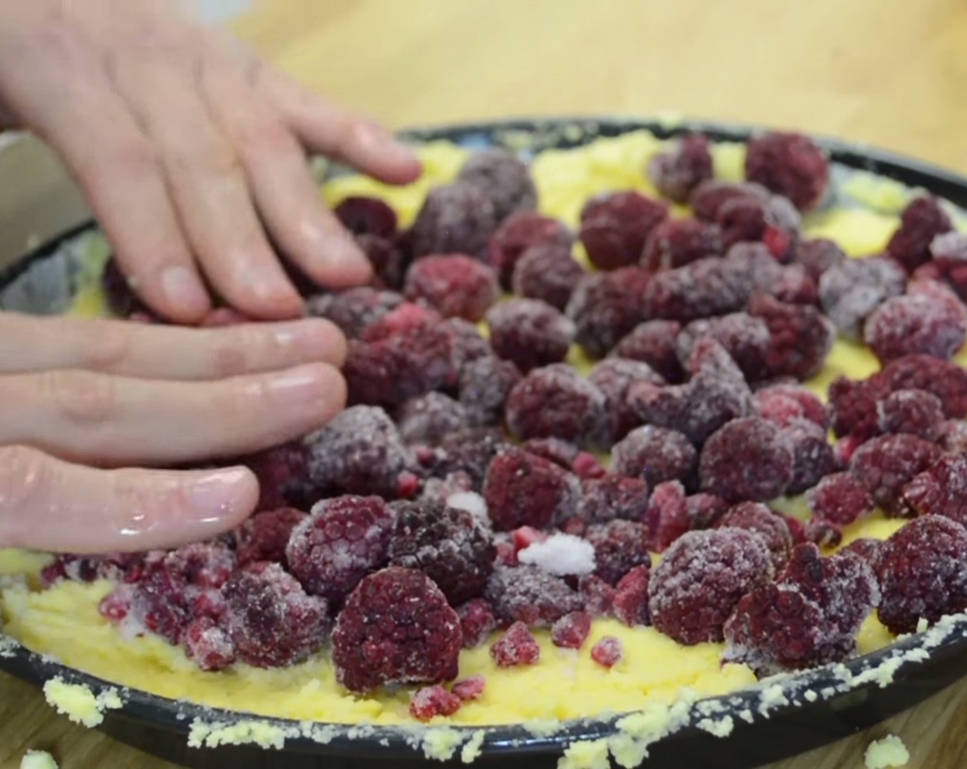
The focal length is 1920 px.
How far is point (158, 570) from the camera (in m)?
0.352
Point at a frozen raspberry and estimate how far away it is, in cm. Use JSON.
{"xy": [395, 633], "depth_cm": 32.2}
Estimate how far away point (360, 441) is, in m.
0.377
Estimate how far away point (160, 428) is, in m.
0.368
